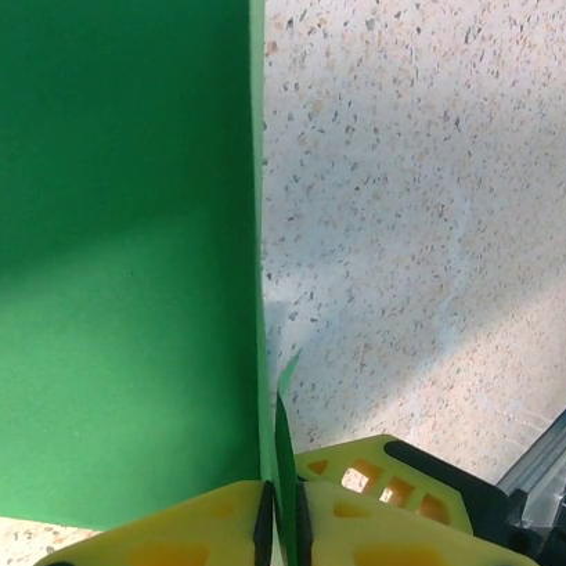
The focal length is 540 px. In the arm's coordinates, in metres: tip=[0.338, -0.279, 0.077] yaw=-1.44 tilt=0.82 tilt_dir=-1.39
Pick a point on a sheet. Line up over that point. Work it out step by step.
Sheet: pixel (57, 227)
Going straight down, the gripper lands at: (97, 374)
Error right in the image ≈ -0.003 m
Error up in the image ≈ 0.038 m
Image right, in the arm's axes = (cos(yaw), sin(yaw)) = (cos(-1.44), sin(-1.44)) = (0.130, -0.991)
Image up, in the arm's axes = (-sin(yaw), cos(yaw)) = (0.991, 0.130)
Move = error right · image right + error up · image up = -0.003 · (0.130, -0.991) + 0.038 · (0.991, 0.130) = (0.037, 0.008) m
Target = tip + move = (0.338, -0.279) + (0.037, 0.008) = (0.375, -0.271) m
Length of the move = √(0.037² + 0.008²) = 0.038 m
Lined up before the move (within 0.02 m)? 0.038 ≥ 0.02, so no
